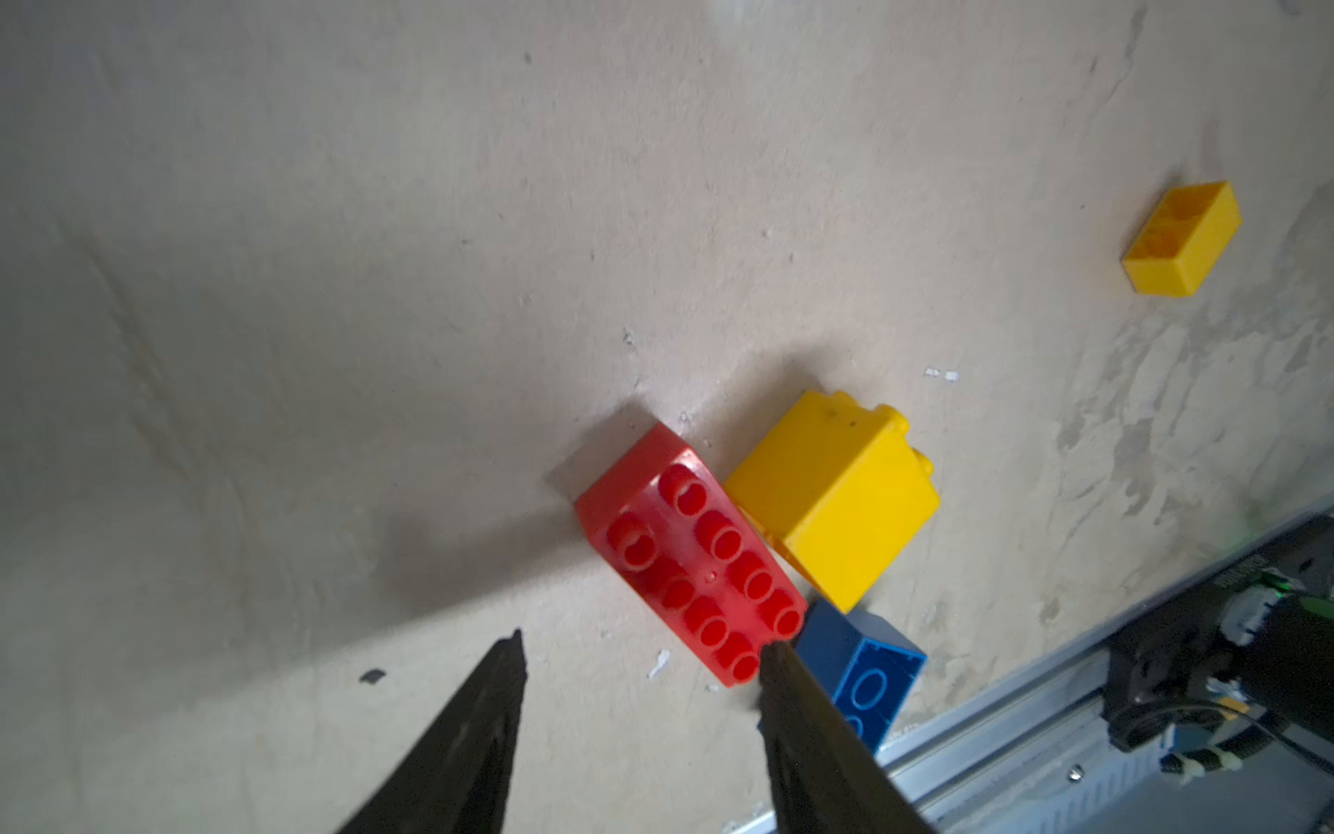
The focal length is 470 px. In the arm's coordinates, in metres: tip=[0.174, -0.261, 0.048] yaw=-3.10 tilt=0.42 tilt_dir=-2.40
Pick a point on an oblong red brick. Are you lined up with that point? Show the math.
Oblong red brick: at (693, 570)
Going straight down, the gripper lands at: (598, 577)
Error right in the image ≈ 0.019 m
Error up in the image ≈ 0.009 m
Image right, in the arm's axes = (cos(yaw), sin(yaw)) = (cos(-3.10), sin(-3.10)) = (-0.999, -0.042)
Image up, in the arm's axes = (-sin(yaw), cos(yaw)) = (0.042, -0.999)
Move = error right × image right + error up × image up = 0.019 × (-0.999, -0.042) + 0.009 × (0.042, -0.999) = (-0.019, -0.010) m
New position = tip + move = (0.174, -0.261) + (-0.019, -0.010) = (0.155, -0.271) m
Distance to move = √((-0.019)² + (-0.010)²) = 0.021 m
Lined up (within 0.02 m)? 0.021 ≥ 0.02, so no
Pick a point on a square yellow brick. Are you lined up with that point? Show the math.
Square yellow brick: at (831, 497)
Going straight down, the gripper lands at: (598, 577)
Error right in the image ≈ 0.047 m
Error up in the image ≈ 0.028 m
Image right, in the arm's axes = (cos(yaw), sin(yaw)) = (cos(-3.10), sin(-3.10)) = (-0.999, -0.042)
Image up, in the arm's axes = (-sin(yaw), cos(yaw)) = (0.042, -0.999)
Move = error right × image right + error up × image up = 0.047 × (-0.999, -0.042) + 0.028 × (0.042, -0.999) = (-0.046, -0.030) m
New position = tip + move = (0.174, -0.261) + (-0.046, -0.030) = (0.128, -0.291) m
Distance to move = √((-0.046)² + (-0.030)²) = 0.055 m
Lined up (within 0.02 m)? 0.055 ≥ 0.02, so no
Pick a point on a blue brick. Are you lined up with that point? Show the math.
Blue brick: at (866, 671)
Going straight down, the gripper lands at: (598, 577)
Error right in the image ≈ 0.078 m
Error up in the image ≈ -0.032 m
Image right, in the arm's axes = (cos(yaw), sin(yaw)) = (cos(-3.10), sin(-3.10)) = (-0.999, -0.042)
Image up, in the arm's axes = (-sin(yaw), cos(yaw)) = (0.042, -0.999)
Move = error right × image right + error up × image up = 0.078 × (-0.999, -0.042) + (-0.032) × (0.042, -0.999) = (-0.079, 0.029) m
New position = tip + move = (0.174, -0.261) + (-0.079, 0.029) = (0.095, -0.232) m
Distance to move = √((-0.079)² + 0.029²) = 0.084 m
Lined up (within 0.02 m)? 0.084 ≥ 0.02, so no
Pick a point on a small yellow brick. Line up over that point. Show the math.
Small yellow brick: at (1183, 238)
Going straight down, the gripper lands at: (598, 577)
Error right in the image ≈ 0.200 m
Error up in the image ≈ 0.089 m
Image right, in the arm's axes = (cos(yaw), sin(yaw)) = (cos(-3.10), sin(-3.10)) = (-0.999, -0.042)
Image up, in the arm's axes = (-sin(yaw), cos(yaw)) = (0.042, -0.999)
Move = error right × image right + error up × image up = 0.200 × (-0.999, -0.042) + 0.089 × (0.042, -0.999) = (-0.196, -0.097) m
New position = tip + move = (0.174, -0.261) + (-0.196, -0.097) = (-0.022, -0.358) m
Distance to move = √((-0.196)² + (-0.097)²) = 0.219 m
Already lined up (within 0.02 m)? 0.219 ≥ 0.02, so no
